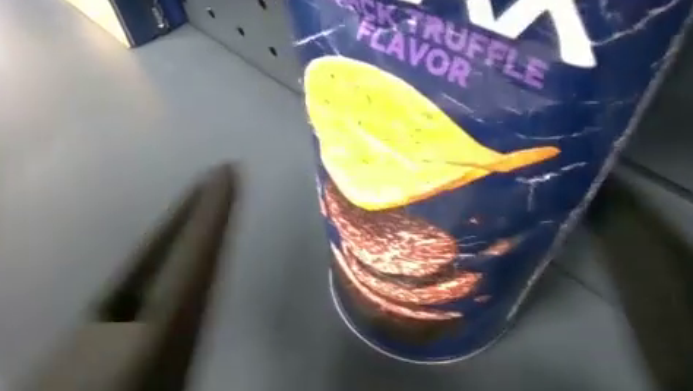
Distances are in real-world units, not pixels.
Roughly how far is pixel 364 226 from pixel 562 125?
5.3 cm

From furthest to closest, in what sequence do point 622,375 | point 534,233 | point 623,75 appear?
point 622,375, point 534,233, point 623,75

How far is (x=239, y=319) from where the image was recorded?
0.578ft

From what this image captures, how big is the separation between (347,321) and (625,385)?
0.302ft

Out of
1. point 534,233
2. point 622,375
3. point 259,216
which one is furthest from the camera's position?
point 259,216

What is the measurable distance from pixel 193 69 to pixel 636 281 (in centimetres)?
23.0

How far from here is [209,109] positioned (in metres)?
0.24

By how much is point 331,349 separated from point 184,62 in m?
0.18

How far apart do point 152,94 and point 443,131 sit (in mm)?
208

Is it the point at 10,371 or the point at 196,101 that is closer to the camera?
the point at 10,371

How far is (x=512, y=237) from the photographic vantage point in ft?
0.31

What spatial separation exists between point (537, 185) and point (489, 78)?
0.03 metres

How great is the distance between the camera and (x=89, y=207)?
21.0 cm

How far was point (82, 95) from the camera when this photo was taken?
0.25 metres

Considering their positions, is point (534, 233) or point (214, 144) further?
point (214, 144)

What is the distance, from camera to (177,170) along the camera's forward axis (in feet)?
0.71

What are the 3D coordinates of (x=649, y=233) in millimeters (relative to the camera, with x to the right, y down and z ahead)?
(62, 8, 93)

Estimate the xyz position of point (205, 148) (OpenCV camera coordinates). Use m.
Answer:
(-0.064, -0.021, 0.223)

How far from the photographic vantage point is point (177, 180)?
213 millimetres

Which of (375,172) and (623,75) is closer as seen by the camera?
(623,75)

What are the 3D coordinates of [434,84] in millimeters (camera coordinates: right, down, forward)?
(14, -17, 74)

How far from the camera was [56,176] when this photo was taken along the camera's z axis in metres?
0.22

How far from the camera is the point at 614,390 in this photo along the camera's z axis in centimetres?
14.4
